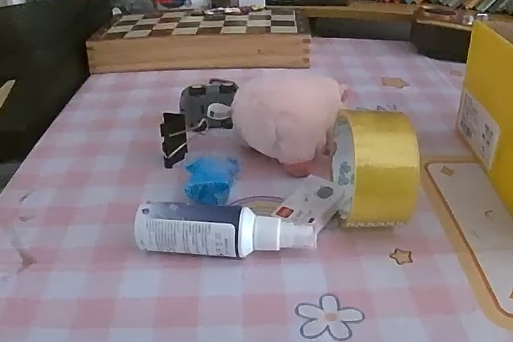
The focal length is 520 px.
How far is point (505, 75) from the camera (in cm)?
39.1
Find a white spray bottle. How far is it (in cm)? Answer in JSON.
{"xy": [205, 233], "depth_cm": 33.0}
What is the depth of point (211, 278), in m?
0.331
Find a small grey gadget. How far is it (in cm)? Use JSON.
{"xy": [209, 101], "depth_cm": 48.1}
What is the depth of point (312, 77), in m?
0.432
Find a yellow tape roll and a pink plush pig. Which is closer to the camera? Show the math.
Yellow tape roll: pixel (380, 169), depth ≈ 32.2 cm
Pink plush pig: pixel (284, 115), depth ≈ 40.2 cm
Depths: 32.2 < 40.2
Answer: yellow tape roll
